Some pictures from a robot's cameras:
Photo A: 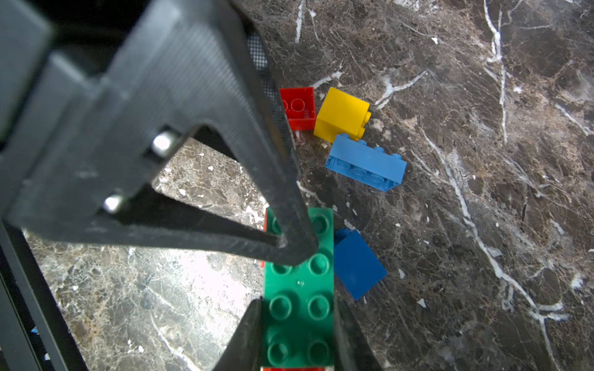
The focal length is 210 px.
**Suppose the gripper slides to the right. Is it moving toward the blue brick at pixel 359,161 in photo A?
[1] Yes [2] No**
1

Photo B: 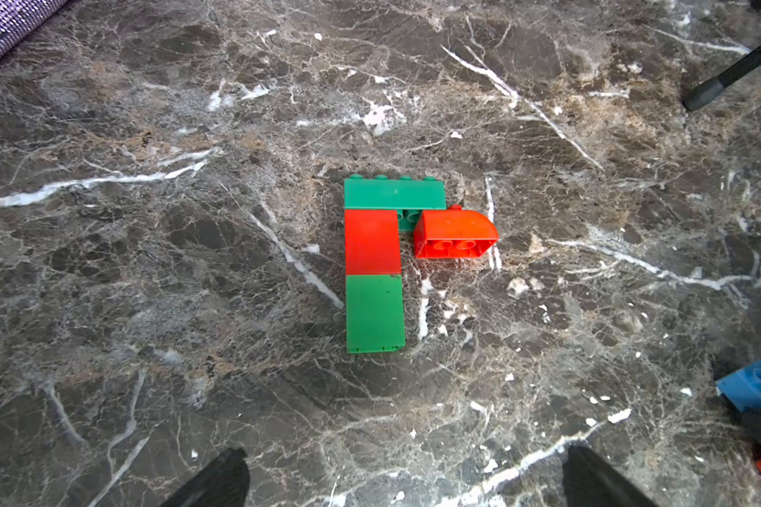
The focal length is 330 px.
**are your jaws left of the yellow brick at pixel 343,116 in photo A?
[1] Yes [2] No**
1

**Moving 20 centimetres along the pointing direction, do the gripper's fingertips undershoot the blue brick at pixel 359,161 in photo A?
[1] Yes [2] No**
2

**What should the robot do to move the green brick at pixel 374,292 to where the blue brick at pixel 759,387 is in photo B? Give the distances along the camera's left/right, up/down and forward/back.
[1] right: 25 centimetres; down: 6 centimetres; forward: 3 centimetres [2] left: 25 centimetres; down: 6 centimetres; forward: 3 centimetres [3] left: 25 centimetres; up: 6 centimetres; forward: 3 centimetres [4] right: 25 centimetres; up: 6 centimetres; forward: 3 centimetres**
1

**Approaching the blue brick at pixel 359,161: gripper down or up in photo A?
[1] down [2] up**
2

